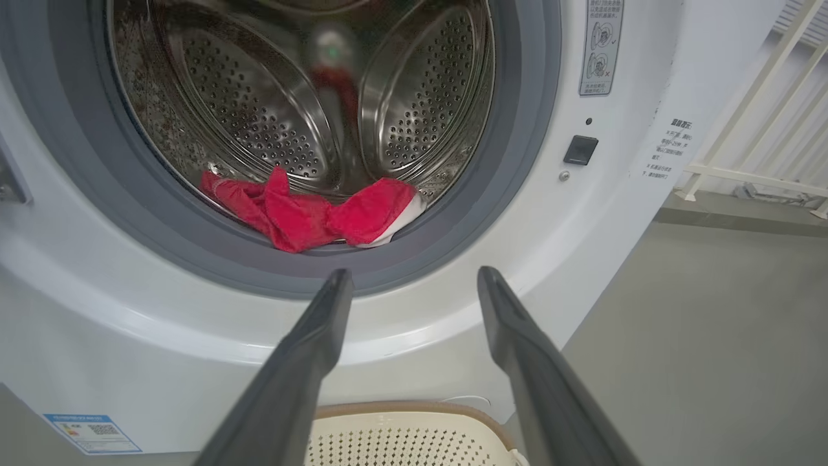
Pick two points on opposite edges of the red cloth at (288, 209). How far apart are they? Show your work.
Actual size: about 16.8 cm
Edge pixels: (219, 203), (393, 220)
Size in pixels = sqrt((393 - 219)^2 + (220 - 203)^2) = 175 px
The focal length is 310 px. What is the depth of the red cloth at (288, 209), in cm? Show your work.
Distance from the camera = focal length * actual size / size in pixels = 310 * 16.8 / 175 = 29.8 cm
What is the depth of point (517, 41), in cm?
19.3
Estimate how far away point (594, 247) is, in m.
0.28
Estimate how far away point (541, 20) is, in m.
0.18
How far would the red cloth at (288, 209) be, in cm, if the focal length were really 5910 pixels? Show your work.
Distance from the camera = focal length * actual size / size in pixels = 5910 * 16.8 / 175 = 567.4 cm
